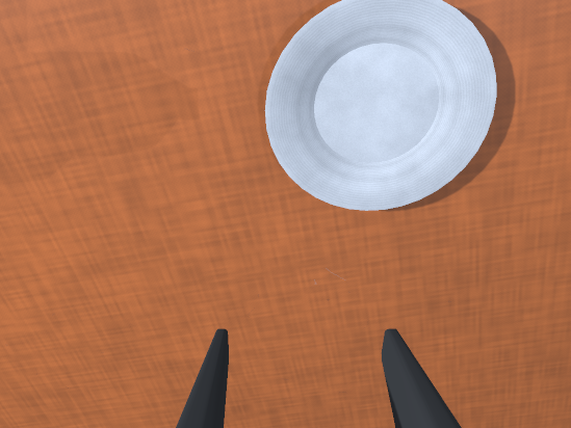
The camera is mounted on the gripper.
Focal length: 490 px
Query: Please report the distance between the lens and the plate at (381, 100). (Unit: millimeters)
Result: 331 millimetres
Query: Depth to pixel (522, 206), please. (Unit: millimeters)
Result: 380 millimetres
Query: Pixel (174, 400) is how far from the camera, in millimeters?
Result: 496 millimetres
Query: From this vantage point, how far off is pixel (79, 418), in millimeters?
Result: 510 millimetres
